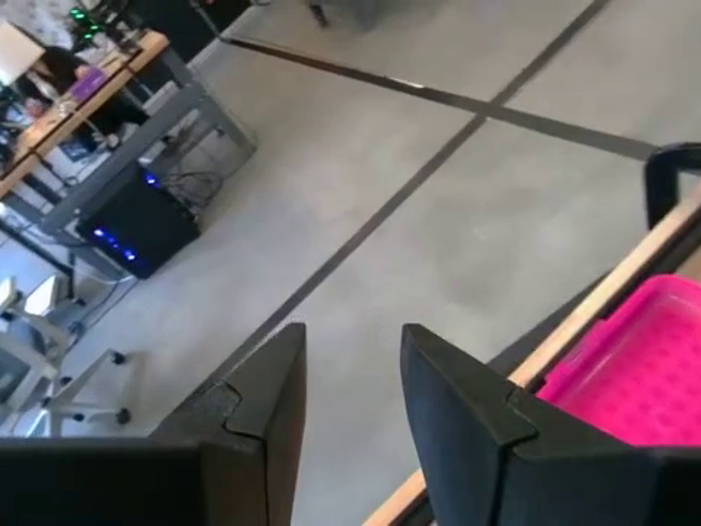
For point (364, 50) versus point (365, 335), closer to the camera is point (365, 335).
In camera coordinates, point (451, 322) has a depth of 1.60 m.
The estimated depth of point (593, 484) from the camera is 0.05 m.
Measured point to point, point (364, 50) and point (40, 155) are 2.07 m apart.
The camera's distance to point (40, 155) comes out to 2.29 m.
The scene depth at point (135, 240) is 2.56 m.
